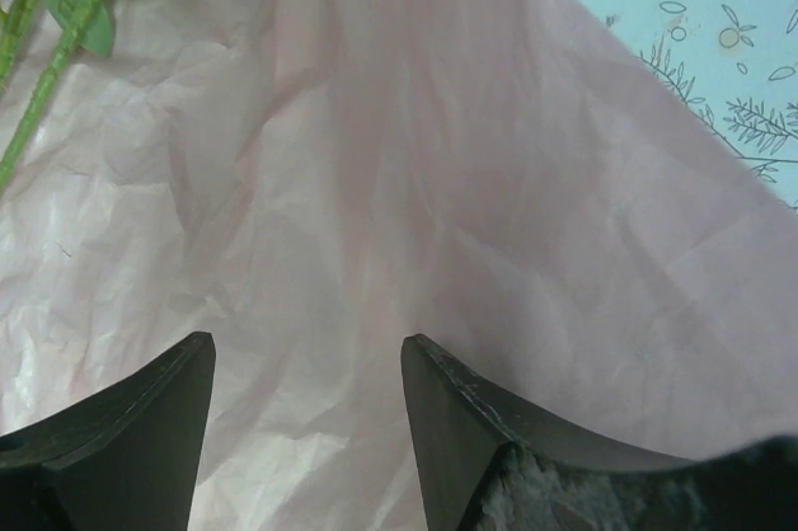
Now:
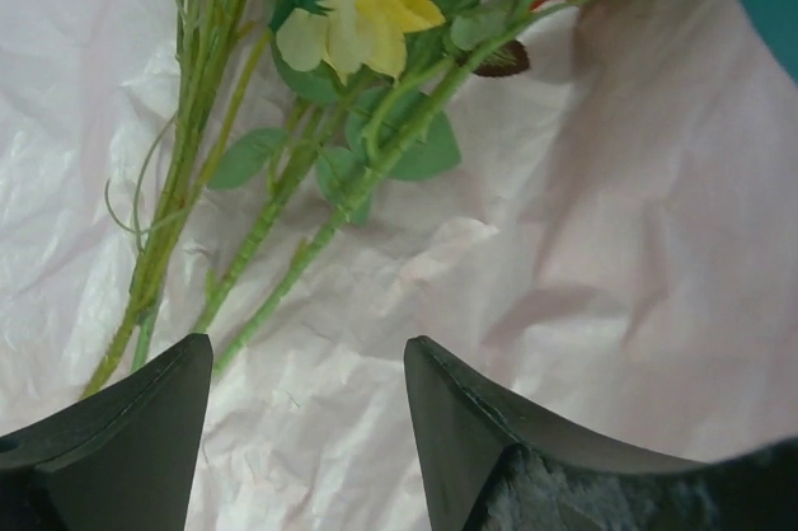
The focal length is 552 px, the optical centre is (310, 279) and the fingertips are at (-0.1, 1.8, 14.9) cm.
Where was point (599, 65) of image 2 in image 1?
out of view
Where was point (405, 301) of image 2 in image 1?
[159, 129]
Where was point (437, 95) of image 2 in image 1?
out of view
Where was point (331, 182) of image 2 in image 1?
[60, 6]
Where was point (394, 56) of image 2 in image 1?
out of view
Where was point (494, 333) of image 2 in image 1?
[244, 149]
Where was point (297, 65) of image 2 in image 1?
out of view
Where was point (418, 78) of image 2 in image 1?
out of view
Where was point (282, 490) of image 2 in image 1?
[64, 350]
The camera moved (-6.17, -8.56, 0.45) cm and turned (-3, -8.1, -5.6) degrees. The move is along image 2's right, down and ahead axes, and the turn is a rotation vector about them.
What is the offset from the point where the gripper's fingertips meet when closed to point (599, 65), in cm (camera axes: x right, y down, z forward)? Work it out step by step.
Same point in image 1: out of view, so can't triangulate
Estimated depth ≈ 18.4 cm
Right of the camera ≈ 9.8 cm
Down from the camera ≈ -7.2 cm
From the fingertips = (right, down, depth) - fingertips = (9.8, -7.2, 18.4) - (-0.1, 1.8, 14.9) = (9.9, -9.0, 3.5) cm
Between the fingers? no
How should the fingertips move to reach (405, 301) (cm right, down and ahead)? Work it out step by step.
Same point in image 1: (159, 129)
Lens distortion: small
Without the rotation = (159, 129) rotated by (3, 8.1, 5.6) degrees = (255, 92)
Shift in y = 92 - 301 = -209 px
Pixels from centre = 92 - 279 = -187 px
Depth = (focal length × move down - pixels from centre × move ahead) / shift = (552 × (-8.56) - (-187) × 0.45) / (-209) = (-4725.12 - (-84.15)) / (-209) = -4640.97 / (-209) = 22.2 cm
Right of the camera = (x - centre x) × depth / focal length = (405 - 310) × 22.2 / 552 = 3.8 cm
Down from the camera = (y - centre y) × depth / focal length = (301 - 279) × 22.2 / 552 = 0.9 cm
From the fingertips = (right, down, depth) - fingertips = (3.8, 0.9, 22.2) - (-0.1, 1.8, 14.9) = (3.9, -0.9, 7.3) cm
Between the fingers? no
